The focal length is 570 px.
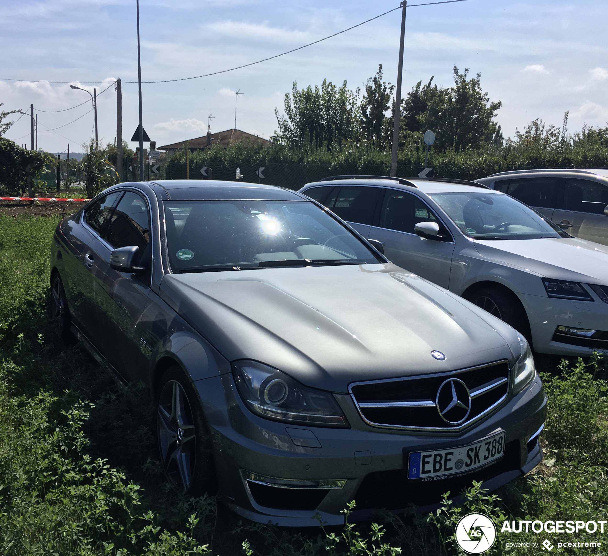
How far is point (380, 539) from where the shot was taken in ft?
7.72

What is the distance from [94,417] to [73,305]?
6.00 ft

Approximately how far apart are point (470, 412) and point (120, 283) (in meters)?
2.28

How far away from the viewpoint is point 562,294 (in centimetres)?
466

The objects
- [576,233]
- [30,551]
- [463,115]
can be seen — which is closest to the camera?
[30,551]

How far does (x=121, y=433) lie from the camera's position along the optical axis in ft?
10.1

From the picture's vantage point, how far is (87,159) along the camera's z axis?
22531 mm

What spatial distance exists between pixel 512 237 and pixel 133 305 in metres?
3.90

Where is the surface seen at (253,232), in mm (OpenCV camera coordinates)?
(-329, -299, 3676)

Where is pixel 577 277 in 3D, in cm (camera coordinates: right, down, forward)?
(225, -1, 467)

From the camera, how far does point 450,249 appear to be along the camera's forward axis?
18.2 feet

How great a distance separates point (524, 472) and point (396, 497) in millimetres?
752

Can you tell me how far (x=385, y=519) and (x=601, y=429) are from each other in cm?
208

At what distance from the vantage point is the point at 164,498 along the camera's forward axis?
8.51 ft

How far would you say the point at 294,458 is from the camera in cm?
222

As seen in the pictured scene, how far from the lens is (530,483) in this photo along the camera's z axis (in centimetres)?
283

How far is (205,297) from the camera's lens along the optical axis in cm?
287

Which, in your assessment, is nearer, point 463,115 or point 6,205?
point 6,205

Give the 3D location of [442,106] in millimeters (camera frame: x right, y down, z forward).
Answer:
(10634, -13198, 43438)

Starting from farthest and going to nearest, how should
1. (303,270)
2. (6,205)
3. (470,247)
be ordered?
1. (6,205)
2. (470,247)
3. (303,270)

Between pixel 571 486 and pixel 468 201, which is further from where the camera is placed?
pixel 468 201

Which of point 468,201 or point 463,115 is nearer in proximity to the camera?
point 468,201

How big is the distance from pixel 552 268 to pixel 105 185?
851 inches
